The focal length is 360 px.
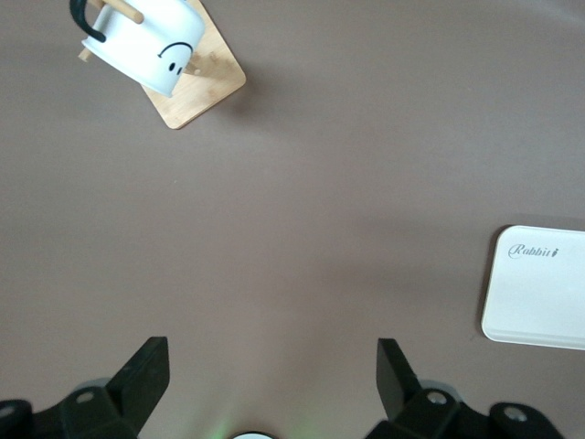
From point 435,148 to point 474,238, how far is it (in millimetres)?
178

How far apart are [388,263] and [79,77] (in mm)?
641

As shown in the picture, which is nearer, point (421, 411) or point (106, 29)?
point (421, 411)

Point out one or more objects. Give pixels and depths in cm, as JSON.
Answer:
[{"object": "tray", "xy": [538, 296], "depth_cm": 65.0}, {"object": "cup", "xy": [145, 42], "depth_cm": 33.2}]

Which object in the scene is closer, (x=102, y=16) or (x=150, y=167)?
(x=102, y=16)

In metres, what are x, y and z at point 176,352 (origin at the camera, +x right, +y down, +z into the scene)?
(-0.232, 0.253, 0.691)

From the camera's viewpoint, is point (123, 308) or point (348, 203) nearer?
point (348, 203)

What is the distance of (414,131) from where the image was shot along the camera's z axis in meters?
0.612

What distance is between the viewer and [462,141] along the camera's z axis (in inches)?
24.11

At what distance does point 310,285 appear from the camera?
2.169 feet

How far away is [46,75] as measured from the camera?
61.6cm

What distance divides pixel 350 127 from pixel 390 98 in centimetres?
8.3

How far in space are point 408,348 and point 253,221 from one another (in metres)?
0.381

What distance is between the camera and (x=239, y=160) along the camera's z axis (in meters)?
0.629

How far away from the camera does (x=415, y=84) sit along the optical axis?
0.600 metres

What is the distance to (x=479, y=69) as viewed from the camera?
593 mm

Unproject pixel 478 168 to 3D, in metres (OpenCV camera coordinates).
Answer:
(0.322, -0.096, 0.619)

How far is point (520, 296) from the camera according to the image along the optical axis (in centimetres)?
65.0
